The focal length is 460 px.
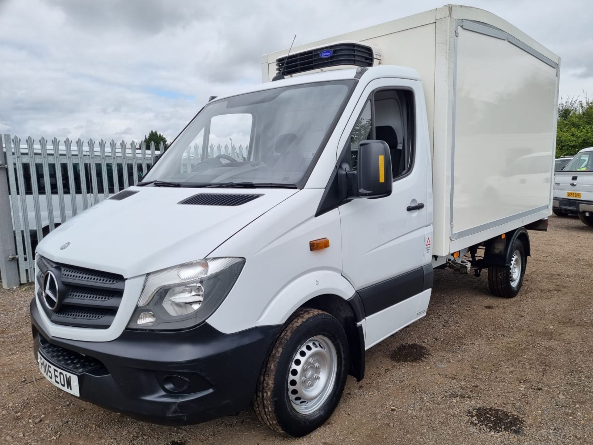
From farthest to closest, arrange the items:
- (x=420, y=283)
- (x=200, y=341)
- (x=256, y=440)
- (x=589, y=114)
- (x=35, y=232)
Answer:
(x=589, y=114), (x=35, y=232), (x=420, y=283), (x=256, y=440), (x=200, y=341)

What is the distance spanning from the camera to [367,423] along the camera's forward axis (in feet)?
10.4

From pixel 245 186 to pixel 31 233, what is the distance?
5.18 meters

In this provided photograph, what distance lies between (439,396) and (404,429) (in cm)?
58

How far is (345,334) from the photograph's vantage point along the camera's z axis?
321 cm

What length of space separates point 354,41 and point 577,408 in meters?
3.45

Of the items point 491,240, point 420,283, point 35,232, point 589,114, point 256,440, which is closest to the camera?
point 256,440

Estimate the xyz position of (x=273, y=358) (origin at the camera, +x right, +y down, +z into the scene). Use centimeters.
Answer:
(-13, 79, 268)

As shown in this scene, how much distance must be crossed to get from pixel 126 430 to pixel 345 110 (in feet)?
8.76

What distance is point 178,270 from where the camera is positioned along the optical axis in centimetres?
239

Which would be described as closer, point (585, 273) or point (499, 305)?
point (499, 305)

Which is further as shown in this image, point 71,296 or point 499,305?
point 499,305

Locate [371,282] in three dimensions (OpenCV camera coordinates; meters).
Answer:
(0.56, 0.45, 3.45)

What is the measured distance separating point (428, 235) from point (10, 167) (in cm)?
575

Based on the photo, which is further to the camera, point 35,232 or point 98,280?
point 35,232

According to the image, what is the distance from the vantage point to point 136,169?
7.75m

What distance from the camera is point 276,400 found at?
8.86 ft

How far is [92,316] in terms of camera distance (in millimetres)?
2553

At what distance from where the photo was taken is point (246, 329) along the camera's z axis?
8.22ft

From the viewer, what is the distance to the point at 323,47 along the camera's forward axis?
4.04 m

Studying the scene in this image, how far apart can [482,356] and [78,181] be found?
6146mm

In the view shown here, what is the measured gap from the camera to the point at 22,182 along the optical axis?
257 inches

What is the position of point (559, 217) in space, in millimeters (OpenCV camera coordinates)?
(8510, -165, 14859)
